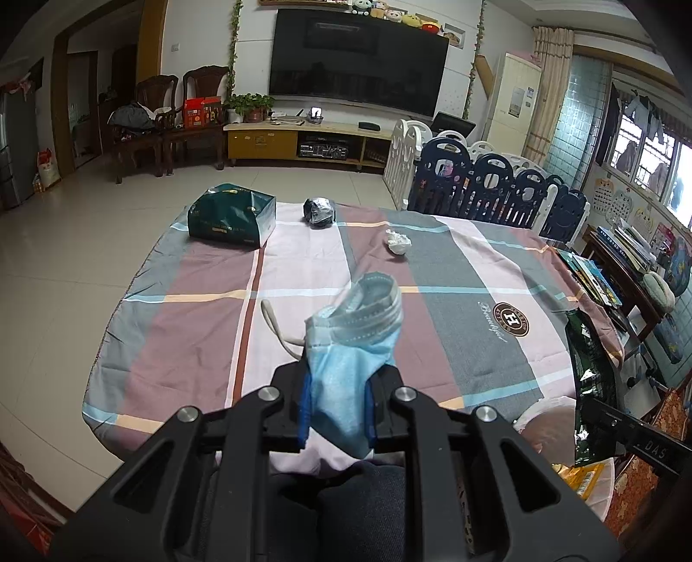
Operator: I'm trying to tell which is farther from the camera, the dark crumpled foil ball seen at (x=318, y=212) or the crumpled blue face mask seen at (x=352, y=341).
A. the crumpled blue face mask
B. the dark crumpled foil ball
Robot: B.
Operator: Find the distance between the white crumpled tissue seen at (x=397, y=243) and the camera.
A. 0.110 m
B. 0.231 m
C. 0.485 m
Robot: C.
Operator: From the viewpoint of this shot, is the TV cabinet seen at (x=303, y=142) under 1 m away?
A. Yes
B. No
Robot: B.
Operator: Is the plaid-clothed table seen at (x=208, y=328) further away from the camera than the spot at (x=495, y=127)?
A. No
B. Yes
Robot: A.
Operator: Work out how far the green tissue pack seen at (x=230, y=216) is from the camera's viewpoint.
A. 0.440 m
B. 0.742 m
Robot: A.
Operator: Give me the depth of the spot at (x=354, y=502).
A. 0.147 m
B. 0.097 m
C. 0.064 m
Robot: A.
